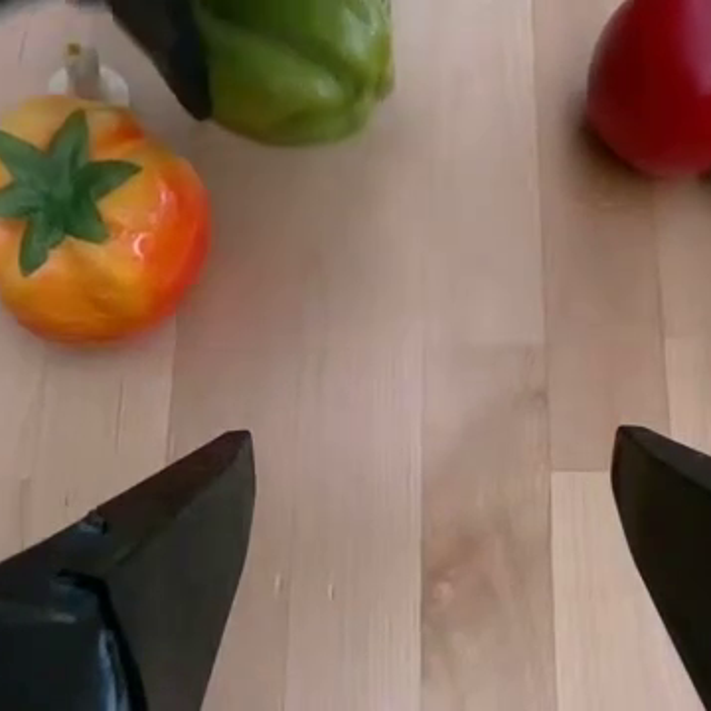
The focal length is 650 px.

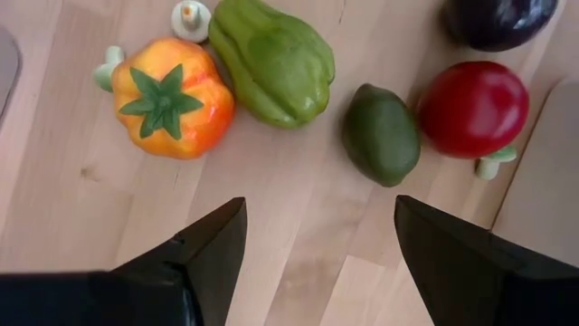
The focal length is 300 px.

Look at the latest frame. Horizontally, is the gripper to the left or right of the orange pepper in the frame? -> right
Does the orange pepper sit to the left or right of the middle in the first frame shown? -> left
